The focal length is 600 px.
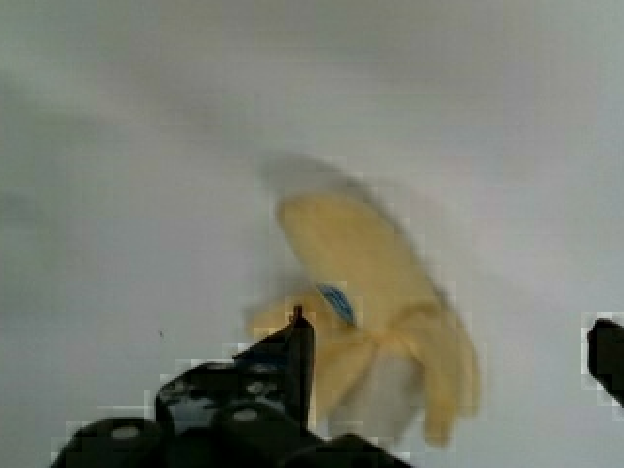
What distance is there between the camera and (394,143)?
0.263 meters

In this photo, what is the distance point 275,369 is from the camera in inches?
4.86

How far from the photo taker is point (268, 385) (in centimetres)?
11.7

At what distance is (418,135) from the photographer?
26.2cm

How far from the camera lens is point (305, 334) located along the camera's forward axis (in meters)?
0.144

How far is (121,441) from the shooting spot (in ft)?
0.310

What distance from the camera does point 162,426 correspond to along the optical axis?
101 mm

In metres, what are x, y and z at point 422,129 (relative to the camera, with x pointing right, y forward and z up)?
(0.048, 0.262, 0.046)

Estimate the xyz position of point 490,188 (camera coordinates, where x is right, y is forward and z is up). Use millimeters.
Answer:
(78, 261, 20)

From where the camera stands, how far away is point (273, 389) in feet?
0.376

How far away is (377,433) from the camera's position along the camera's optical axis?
0.249 metres

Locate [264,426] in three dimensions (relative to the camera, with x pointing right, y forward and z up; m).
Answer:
(-0.008, 0.099, -0.031)
